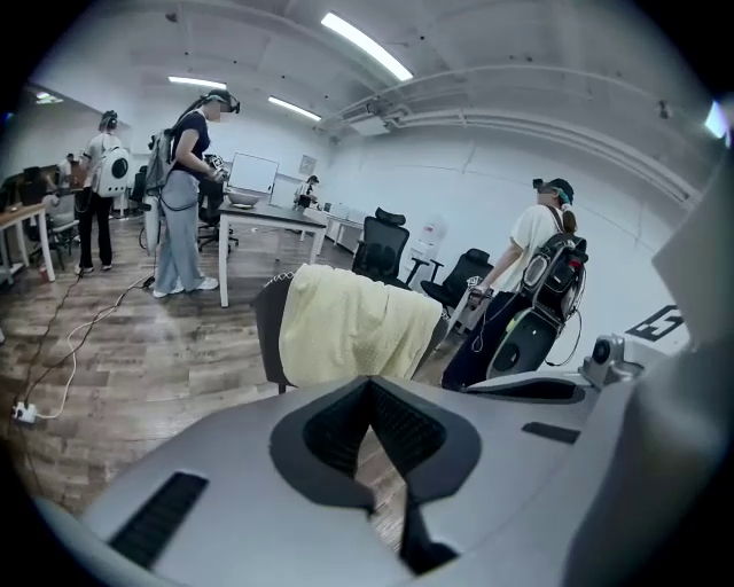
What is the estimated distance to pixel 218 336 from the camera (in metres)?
0.880

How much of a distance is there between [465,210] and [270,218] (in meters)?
2.353

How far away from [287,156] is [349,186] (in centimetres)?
200.7

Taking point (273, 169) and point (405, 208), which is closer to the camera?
point (405, 208)

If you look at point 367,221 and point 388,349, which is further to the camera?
point 367,221

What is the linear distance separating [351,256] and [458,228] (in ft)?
7.269

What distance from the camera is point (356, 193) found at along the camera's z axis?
12.251ft

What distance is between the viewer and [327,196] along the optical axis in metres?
4.632

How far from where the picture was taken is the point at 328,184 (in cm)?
463.5

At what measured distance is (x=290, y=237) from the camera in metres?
3.528

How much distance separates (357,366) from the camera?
0.815 feet

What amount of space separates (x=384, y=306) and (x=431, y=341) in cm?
12.9

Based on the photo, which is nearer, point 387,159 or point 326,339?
point 326,339

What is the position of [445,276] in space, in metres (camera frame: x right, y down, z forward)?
(1.113, -0.231, 2.331)

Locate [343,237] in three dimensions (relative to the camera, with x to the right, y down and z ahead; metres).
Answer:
(-0.570, -1.335, 4.047)

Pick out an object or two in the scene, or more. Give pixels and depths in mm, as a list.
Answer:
- garment [350,327]: 225 mm

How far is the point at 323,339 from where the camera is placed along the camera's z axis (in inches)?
8.76

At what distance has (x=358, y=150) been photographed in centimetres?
369.5
